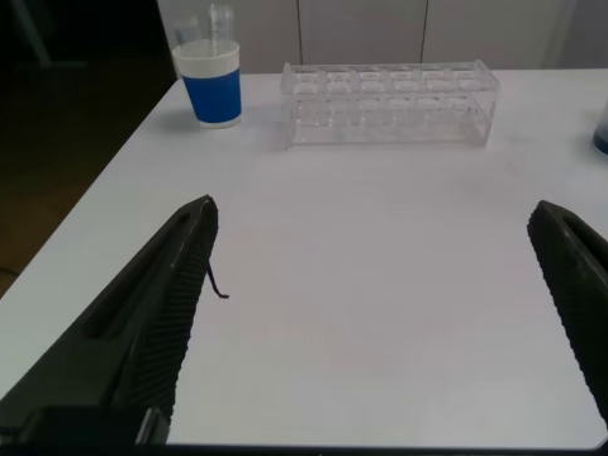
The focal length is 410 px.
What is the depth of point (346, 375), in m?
0.27
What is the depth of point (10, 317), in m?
0.30
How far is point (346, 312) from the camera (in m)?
0.30
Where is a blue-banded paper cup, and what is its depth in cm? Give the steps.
Pixel: (208, 69)
Edges: (205, 40), (209, 127)
Apparent size = √((209 − 205)² + (127 − 40)²) = 87 px
Physical size ≈ 10.1 cm
Distance from the camera = focal length × physical size ÷ apparent size = 410 × 10.1 ÷ 87 = 47.6 cm
